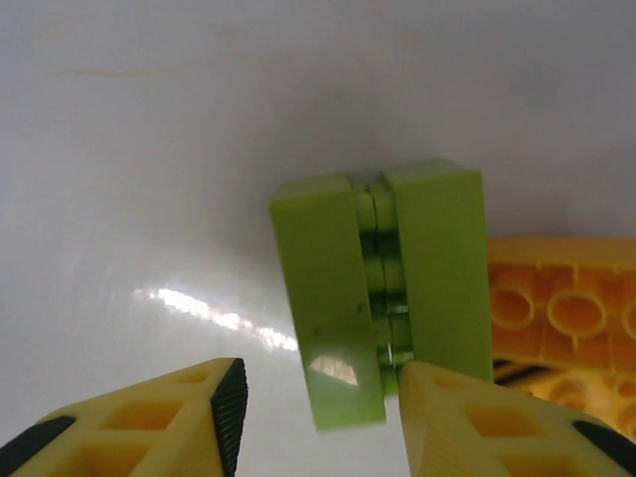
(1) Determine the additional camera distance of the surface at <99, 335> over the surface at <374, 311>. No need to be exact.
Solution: 0.04 metres
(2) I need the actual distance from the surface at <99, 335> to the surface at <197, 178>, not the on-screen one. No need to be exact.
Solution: 0.07 metres
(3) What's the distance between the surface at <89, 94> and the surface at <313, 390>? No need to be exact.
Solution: 0.10 metres
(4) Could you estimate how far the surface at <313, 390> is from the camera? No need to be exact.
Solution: 0.10 metres
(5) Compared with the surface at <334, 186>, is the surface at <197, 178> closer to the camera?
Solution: No
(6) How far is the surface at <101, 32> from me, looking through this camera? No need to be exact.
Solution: 0.11 metres
